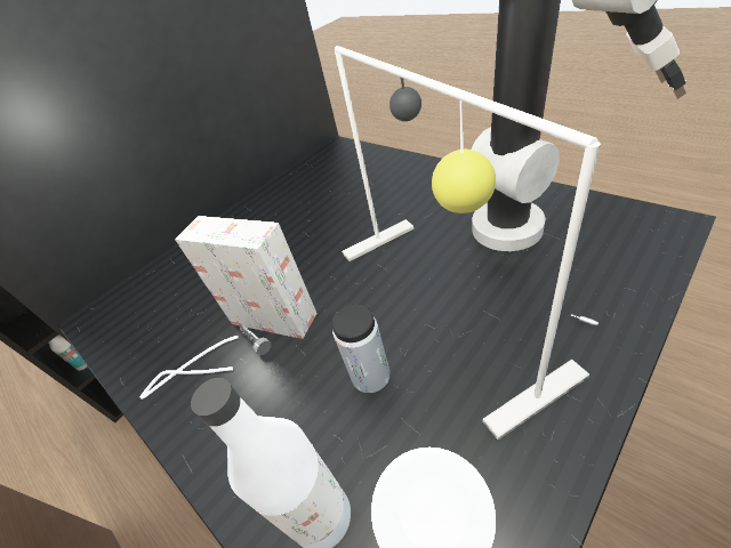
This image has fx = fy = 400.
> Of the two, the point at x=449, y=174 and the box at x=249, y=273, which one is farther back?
The box at x=249, y=273
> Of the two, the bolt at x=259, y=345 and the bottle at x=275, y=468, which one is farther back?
The bolt
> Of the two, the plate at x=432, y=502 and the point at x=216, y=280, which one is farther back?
The point at x=216, y=280
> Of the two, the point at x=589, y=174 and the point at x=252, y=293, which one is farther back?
The point at x=252, y=293
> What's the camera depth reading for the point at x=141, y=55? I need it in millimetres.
797 millimeters
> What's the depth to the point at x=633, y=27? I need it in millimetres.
730 millimeters
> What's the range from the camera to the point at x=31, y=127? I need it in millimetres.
710 millimeters
